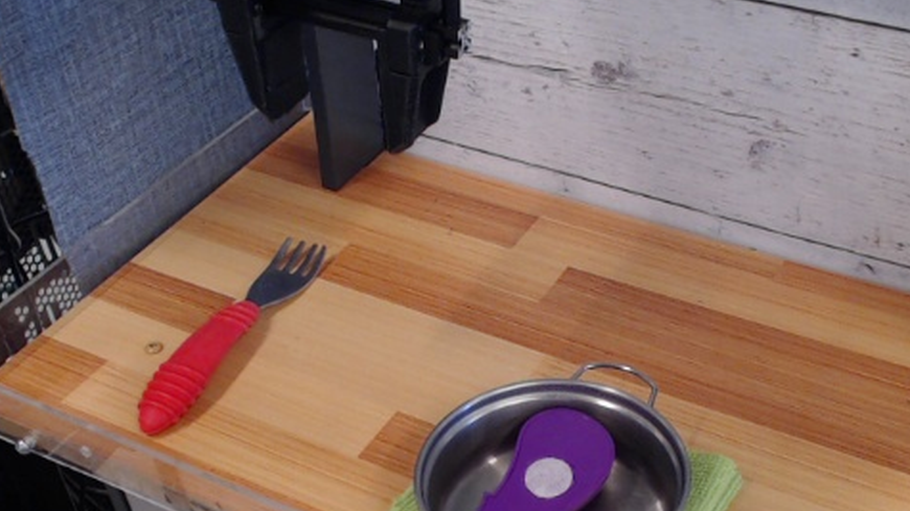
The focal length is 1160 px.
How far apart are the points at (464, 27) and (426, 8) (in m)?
0.014
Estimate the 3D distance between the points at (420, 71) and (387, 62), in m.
0.011
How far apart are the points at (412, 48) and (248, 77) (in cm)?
7.5
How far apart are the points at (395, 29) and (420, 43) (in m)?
0.010
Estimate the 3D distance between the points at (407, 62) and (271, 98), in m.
0.069
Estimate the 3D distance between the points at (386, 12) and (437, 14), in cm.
1.8
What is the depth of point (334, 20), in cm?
40.4
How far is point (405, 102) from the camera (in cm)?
40.2
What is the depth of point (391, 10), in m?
0.397
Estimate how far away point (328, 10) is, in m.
0.402
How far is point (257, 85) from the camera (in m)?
0.427
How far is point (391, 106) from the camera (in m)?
0.406
